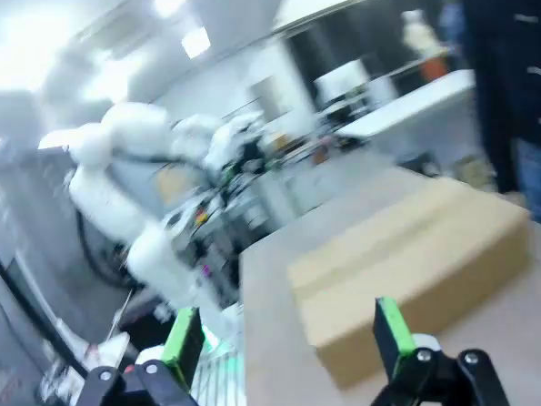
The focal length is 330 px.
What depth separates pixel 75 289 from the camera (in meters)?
3.071

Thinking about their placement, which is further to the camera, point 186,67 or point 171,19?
point 186,67

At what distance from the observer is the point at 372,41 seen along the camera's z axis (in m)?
4.235

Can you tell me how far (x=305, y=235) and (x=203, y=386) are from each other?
1.670 feet

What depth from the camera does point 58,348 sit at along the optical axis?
479mm

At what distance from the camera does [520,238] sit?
1.207ft

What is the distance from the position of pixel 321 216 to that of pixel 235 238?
1376 millimetres

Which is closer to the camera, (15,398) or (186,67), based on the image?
(15,398)

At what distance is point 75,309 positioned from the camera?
2972mm

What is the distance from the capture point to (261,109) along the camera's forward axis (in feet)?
14.930

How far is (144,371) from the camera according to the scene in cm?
10.4

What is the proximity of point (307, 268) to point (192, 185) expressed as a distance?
2620 millimetres

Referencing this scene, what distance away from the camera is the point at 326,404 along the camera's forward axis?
1.281 feet

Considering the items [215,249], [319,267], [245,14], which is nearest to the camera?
[319,267]

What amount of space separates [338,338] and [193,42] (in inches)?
143.46

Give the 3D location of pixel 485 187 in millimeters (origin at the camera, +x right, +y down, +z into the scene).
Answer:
(1641, -134, 2156)

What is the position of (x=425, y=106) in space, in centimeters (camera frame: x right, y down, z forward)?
(83.2, -52.9, 159.9)

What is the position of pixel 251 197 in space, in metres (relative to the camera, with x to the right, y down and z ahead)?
(-0.133, -0.035, 2.302)

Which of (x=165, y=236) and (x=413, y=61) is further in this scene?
(x=413, y=61)

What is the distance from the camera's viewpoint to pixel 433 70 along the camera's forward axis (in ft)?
12.975

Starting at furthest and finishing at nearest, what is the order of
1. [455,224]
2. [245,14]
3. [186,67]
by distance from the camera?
[186,67], [245,14], [455,224]

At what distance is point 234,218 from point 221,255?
346mm

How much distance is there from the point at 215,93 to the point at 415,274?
442.9cm
